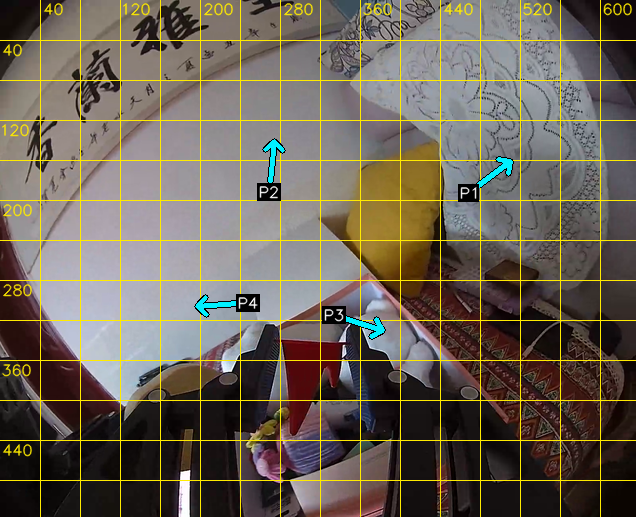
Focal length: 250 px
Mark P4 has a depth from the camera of 836 mm.
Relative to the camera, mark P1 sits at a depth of 275 mm.
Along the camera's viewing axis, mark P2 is 740 mm out.
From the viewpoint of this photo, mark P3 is 336 mm away.
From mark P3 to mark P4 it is 732 mm.
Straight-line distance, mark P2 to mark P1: 702 mm.
